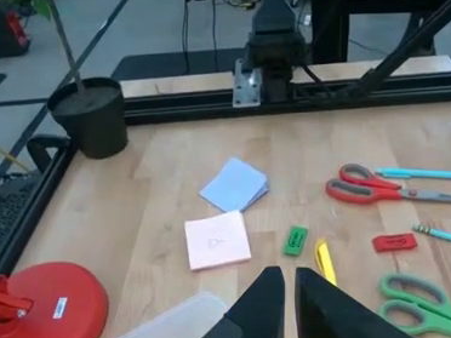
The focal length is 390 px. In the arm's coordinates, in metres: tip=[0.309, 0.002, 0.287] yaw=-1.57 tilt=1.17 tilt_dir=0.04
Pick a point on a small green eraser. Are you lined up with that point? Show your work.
Small green eraser: pixel (297, 233)
Spot straight below the gripper: below the picture
Offset right in the picture ≈ 0.019 m
Offset up in the picture ≈ 0.287 m
Picture right, in the arm's axes = (cos(yaw), sin(yaw)) = (cos(-1.57), sin(-1.57)) = (0.001, -1.000)
Picture up, in the arm's axes = (-sin(yaw), cos(yaw)) = (1.000, 0.001)
Move = offset right · picture right + offset up · picture up = 0.019 · (0.001, -1.000) + 0.287 · (1.000, 0.001) = (0.287, -0.019) m
Target = tip + move = (0.309, 0.002) + (0.287, -0.019) = (0.596, -0.017) m
Distance to move = √(0.287² + (-0.019)²) = 0.288 m
Lined up (within 0.02 m)? 0.288 ≥ 0.02, so no
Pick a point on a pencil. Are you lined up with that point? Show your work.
Pencil: pixel (418, 228)
Spot straight below the gripper: below the picture
Offset right in the picture ≈ 0.171 m
Offset up in the picture ≈ 0.284 m
Picture right, in the arm's axes = (cos(yaw), sin(yaw)) = (cos(-1.57), sin(-1.57)) = (0.001, -1.000)
Picture up, in the arm's axes = (-sin(yaw), cos(yaw)) = (1.000, 0.001)
Move = offset right · picture right + offset up · picture up = 0.171 · (0.001, -1.000) + 0.284 · (1.000, 0.001) = (0.284, -0.171) m
Target = tip + move = (0.309, 0.002) + (0.284, -0.171) = (0.593, -0.169) m
Distance to move = √(0.284² + (-0.171)²) = 0.332 m
Lined up (within 0.02 m)? 0.332 ≥ 0.02, so no
